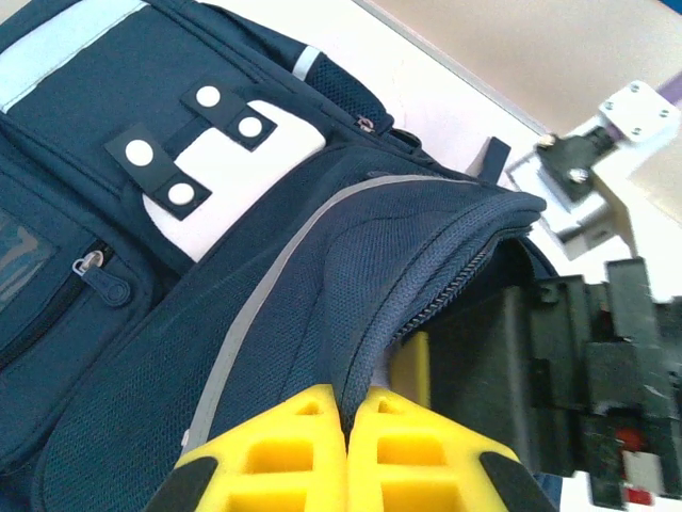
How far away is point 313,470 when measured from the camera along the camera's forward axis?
60mm

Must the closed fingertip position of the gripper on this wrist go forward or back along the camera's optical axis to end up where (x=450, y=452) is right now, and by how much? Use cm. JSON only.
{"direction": "back", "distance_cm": 2.9}

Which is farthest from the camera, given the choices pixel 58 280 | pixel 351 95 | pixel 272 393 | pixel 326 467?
pixel 351 95

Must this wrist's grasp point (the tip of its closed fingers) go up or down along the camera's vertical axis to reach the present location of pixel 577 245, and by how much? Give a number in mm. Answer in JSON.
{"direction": "up", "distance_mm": 38}

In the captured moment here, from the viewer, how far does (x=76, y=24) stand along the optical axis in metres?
0.26

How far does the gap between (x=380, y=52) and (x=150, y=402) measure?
17.42 inches

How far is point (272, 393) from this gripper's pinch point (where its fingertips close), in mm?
32

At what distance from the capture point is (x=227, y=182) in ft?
0.78

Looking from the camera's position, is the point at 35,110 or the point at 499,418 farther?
the point at 35,110

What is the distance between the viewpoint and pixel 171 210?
226 millimetres

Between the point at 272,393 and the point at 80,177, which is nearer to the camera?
the point at 272,393

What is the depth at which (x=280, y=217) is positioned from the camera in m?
0.22

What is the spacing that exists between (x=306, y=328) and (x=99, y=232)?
0.16 metres

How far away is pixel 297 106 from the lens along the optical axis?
267 mm

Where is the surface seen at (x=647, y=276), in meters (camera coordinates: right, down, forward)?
(0.080, 0.006, 0.108)

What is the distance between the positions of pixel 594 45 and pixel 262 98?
38.7 cm

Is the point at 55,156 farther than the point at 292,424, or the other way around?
the point at 55,156

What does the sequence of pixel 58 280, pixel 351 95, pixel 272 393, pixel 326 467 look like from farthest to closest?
1. pixel 351 95
2. pixel 58 280
3. pixel 272 393
4. pixel 326 467

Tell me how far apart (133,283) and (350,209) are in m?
0.14

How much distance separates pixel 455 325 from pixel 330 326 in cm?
6.3

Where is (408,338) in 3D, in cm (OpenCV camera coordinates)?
(2.6, 3.3, 16.2)

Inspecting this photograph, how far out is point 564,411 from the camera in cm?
12.3

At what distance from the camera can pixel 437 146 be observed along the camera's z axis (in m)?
0.44

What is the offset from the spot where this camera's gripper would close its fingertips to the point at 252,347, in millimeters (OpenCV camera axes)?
(-29, -6, 36)

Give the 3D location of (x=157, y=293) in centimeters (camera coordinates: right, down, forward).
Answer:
(-9.6, 2.1, 21.7)

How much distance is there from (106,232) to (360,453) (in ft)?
0.67

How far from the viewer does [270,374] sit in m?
0.12
